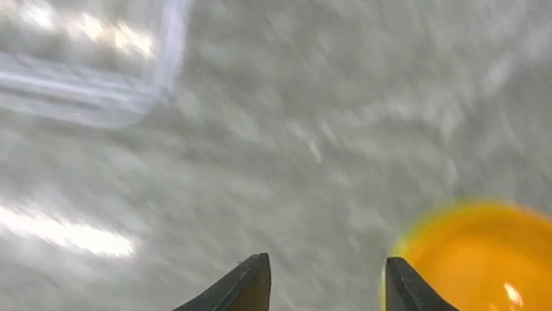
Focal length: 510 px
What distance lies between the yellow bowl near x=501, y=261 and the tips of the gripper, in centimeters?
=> 19.2 centimetres
